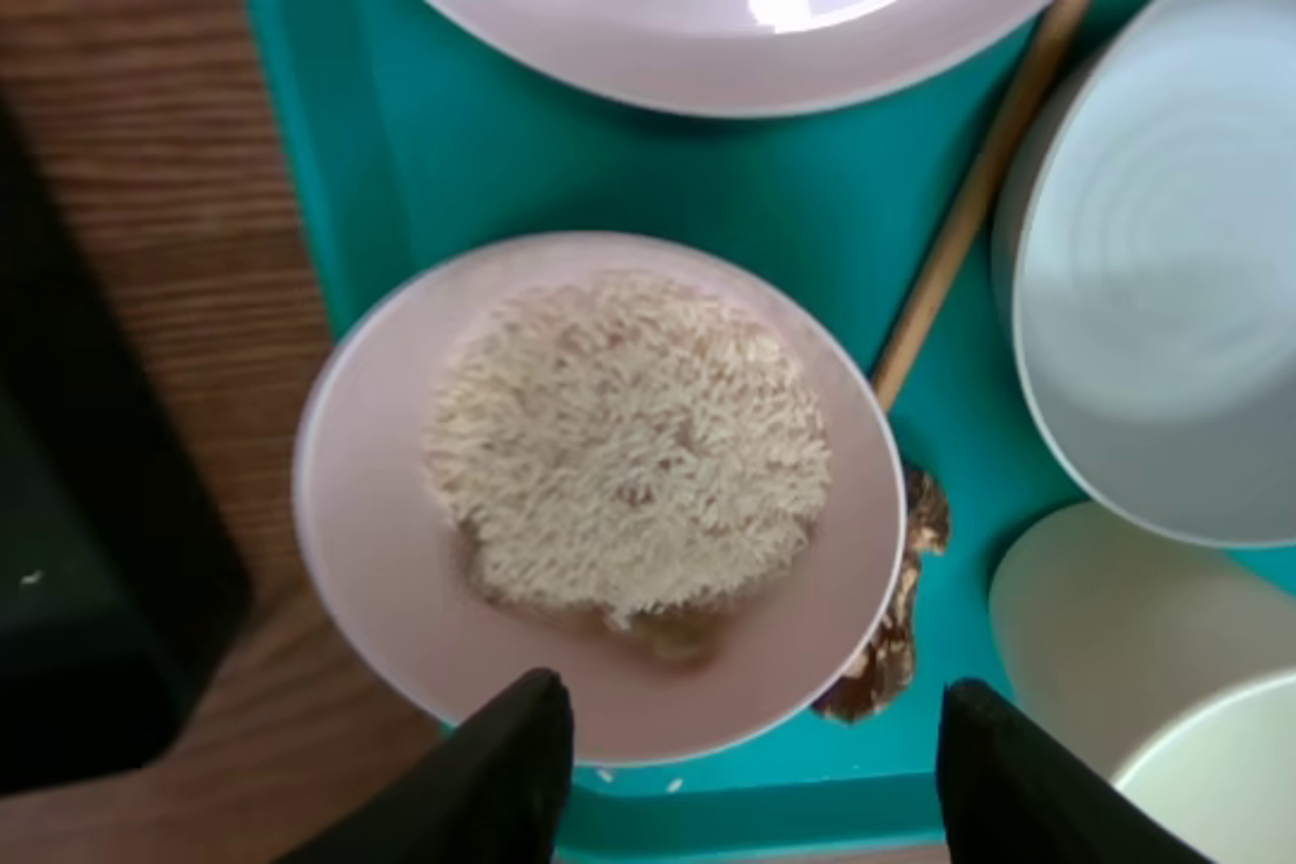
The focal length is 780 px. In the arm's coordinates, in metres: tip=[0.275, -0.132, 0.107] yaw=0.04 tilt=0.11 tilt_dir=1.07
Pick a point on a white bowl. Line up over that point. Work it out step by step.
White bowl: at (1261, 224)
Spot straight below the gripper: (732, 436)
Offset right in the picture ≈ 0.123 m
Offset up in the picture ≈ 0.049 m
Picture right, in the arm's axes = (cos(yaw), sin(yaw)) = (cos(0.04), sin(0.04)) = (0.999, 0.040)
Picture up, in the arm's axes = (-sin(yaw), cos(yaw)) = (-0.040, 0.999)
Move = offset right × picture right + offset up × picture up = 0.123 × (0.999, 0.040) + 0.049 × (-0.040, 0.999) = (0.121, 0.054) m
Target = tip + move = (0.275, -0.132) + (0.121, 0.054) = (0.396, -0.078) m
Length of the move = √(0.121² + 0.054²) = 0.133 m
Lined up already (within 0.02 m)? 0.133 ≥ 0.02, so no
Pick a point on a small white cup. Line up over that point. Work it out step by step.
Small white cup: at (1287, 747)
Spot straight below the gripper: (732, 436)
Offset right in the picture ≈ 0.097 m
Offset up in the picture ≈ -0.034 m
Picture right, in the arm's axes = (cos(yaw), sin(yaw)) = (cos(0.04), sin(0.04)) = (0.999, 0.040)
Picture up, in the arm's axes = (-sin(yaw), cos(yaw)) = (-0.040, 0.999)
Move = offset right × picture right + offset up × picture up = 0.097 × (0.999, 0.040) + (-0.034) × (-0.040, 0.999) = (0.098, -0.030) m
Target = tip + move = (0.275, -0.132) + (0.098, -0.030) = (0.373, -0.162) m
Length of the move = √(0.098² + (-0.030)²) = 0.102 m
Lined up already (within 0.02 m)? 0.102 ≥ 0.02, so no
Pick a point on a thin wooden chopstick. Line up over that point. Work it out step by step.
Thin wooden chopstick: at (925, 296)
Spot straight below the gripper: (732, 436)
Offset right in the picture ≈ 0.045 m
Offset up in the picture ≈ 0.031 m
Picture right, in the arm's axes = (cos(yaw), sin(yaw)) = (cos(0.04), sin(0.04)) = (0.999, 0.040)
Picture up, in the arm's axes = (-sin(yaw), cos(yaw)) = (-0.040, 0.999)
Move = offset right × picture right + offset up × picture up = 0.045 × (0.999, 0.040) + 0.031 × (-0.040, 0.999) = (0.044, 0.033) m
Target = tip + move = (0.275, -0.132) + (0.044, 0.033) = (0.319, -0.099) m
Length of the move = √(0.044² + 0.033²) = 0.055 m
Lined up already (within 0.02 m)? 0.055 ≥ 0.02, so no
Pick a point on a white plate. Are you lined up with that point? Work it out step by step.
White plate: at (716, 58)
Spot straight below the gripper: (732, 436)
Offset right in the picture ≈ -0.004 m
Offset up in the picture ≈ 0.080 m
Picture right, in the arm's axes = (cos(yaw), sin(yaw)) = (cos(0.04), sin(0.04)) = (0.999, 0.040)
Picture up, in the arm's axes = (-sin(yaw), cos(yaw)) = (-0.040, 0.999)
Move = offset right × picture right + offset up × picture up = -0.004 × (0.999, 0.040) + 0.080 × (-0.040, 0.999) = (-0.007, 0.080) m
Target = tip + move = (0.275, -0.132) + (-0.007, 0.080) = (0.268, -0.052) m
Length of the move = √((-0.007)² + 0.080²) = 0.080 m
Lined up (within 0.02 m)? 0.080 ≥ 0.02, so no
